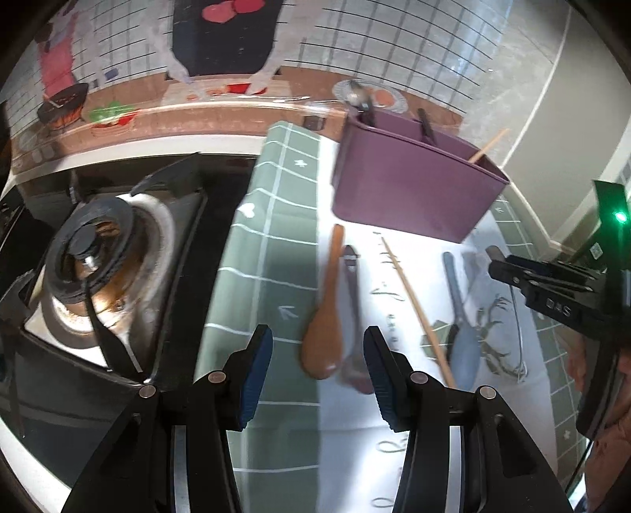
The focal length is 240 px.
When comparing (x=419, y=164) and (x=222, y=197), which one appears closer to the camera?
(x=419, y=164)

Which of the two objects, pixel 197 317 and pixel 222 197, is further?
pixel 222 197

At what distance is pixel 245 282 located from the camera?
0.183 meters

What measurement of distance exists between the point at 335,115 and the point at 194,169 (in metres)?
0.231

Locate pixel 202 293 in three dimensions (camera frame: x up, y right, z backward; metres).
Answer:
(-0.021, -0.090, -0.176)

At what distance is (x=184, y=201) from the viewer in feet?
0.709

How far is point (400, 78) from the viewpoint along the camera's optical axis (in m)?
0.265

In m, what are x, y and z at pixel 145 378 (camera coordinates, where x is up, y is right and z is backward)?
(-0.078, -0.119, -0.125)

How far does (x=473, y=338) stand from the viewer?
186 millimetres

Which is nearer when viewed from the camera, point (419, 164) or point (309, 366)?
point (309, 366)

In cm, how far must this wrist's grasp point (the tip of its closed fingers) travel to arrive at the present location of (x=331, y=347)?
5.1

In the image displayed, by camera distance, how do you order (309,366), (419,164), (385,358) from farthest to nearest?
1. (419,164)
2. (309,366)
3. (385,358)

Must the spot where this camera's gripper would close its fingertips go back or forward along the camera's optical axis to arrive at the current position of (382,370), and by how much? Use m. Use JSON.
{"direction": "back", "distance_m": 0.050}

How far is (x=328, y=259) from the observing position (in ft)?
0.730

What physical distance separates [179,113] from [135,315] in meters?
0.325

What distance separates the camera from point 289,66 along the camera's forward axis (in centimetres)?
25.5

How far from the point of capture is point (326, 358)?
168mm

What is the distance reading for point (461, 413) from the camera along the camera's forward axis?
0.184 ft

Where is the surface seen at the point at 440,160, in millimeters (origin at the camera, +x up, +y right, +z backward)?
(96, 111, -183)

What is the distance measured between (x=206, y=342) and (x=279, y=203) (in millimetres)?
154

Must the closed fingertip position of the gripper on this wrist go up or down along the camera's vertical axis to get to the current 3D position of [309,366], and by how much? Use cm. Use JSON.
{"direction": "down", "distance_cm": 3.5}

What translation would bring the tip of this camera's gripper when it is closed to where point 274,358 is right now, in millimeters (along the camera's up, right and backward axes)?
(-29, -29, -29)

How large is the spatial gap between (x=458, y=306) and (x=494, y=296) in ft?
0.240

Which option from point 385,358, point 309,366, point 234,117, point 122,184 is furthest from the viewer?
point 234,117

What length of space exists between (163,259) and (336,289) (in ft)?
0.505

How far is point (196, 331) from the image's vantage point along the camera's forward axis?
0.157 m

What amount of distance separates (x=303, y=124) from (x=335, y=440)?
386mm
